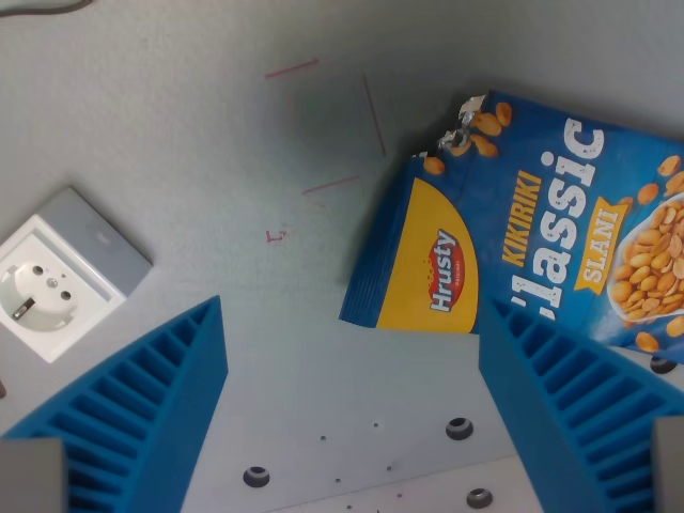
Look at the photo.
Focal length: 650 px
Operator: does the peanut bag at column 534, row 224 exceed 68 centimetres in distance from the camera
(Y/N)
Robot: N
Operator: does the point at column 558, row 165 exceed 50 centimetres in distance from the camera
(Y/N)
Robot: N
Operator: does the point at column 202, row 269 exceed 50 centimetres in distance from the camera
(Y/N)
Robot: N
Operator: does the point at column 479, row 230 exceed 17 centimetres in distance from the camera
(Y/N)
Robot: Y
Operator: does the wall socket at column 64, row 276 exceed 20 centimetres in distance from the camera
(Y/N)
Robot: Y
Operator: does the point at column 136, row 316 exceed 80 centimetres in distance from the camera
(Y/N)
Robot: N
